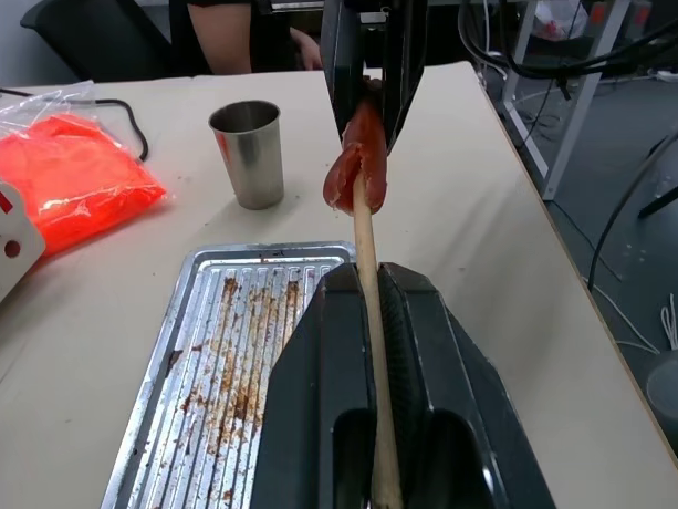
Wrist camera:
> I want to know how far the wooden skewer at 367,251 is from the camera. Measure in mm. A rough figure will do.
93
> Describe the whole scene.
A black gripper holds a wooden stick with a reddish, sausage-like piece on its end, and another black gripper reaches in from the top to touch that piece. On the pale table are a ridged metal tray with brown stains, a metal cup and a clear plastic bag with bright orange contents. Behind the table are a person's arm, a black chair and some cables on the floor.
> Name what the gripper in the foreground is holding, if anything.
A wooden stick with a reddish sausage-like piece on its end.
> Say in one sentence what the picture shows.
Two black grippers handle a reddish, sausage-like piece on a wooden stick above a pale table with a stained metal tray, a metal cup and a bag of something bright orange.
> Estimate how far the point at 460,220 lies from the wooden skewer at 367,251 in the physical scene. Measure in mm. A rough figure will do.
293
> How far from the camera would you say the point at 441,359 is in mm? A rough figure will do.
64
